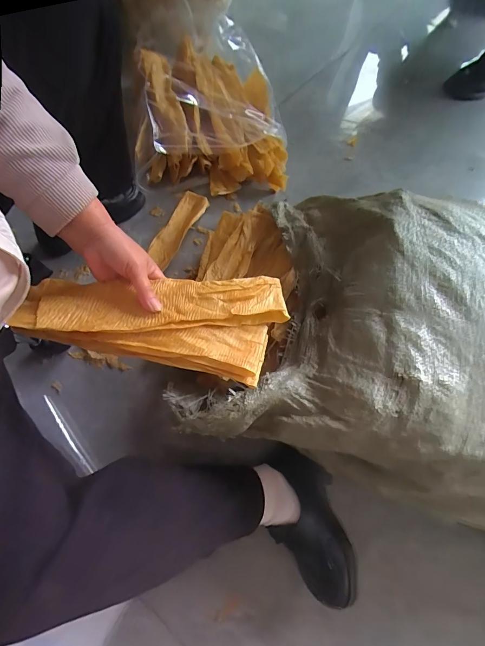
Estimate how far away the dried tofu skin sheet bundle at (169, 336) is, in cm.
40.8
